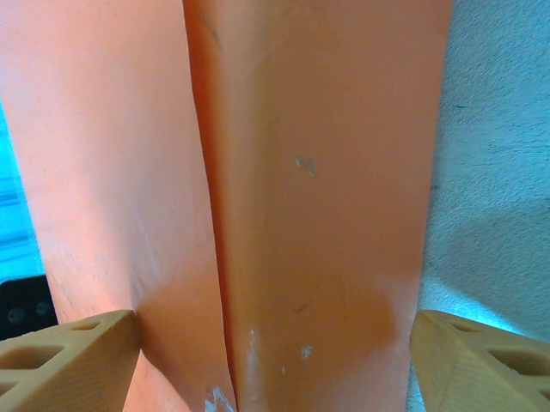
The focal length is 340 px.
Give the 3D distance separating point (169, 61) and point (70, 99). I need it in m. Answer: 0.052
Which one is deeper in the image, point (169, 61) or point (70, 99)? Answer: point (70, 99)
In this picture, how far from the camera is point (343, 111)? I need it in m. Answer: 0.062
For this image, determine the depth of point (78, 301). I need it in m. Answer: 0.132
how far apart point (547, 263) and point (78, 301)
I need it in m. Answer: 0.155
